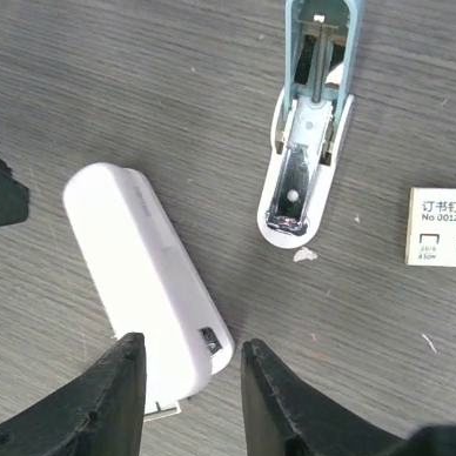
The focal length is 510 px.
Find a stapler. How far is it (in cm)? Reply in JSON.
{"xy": [286, 229], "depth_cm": 21.6}
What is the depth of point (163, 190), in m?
0.241
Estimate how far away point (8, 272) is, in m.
0.275
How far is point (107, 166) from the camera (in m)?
0.214
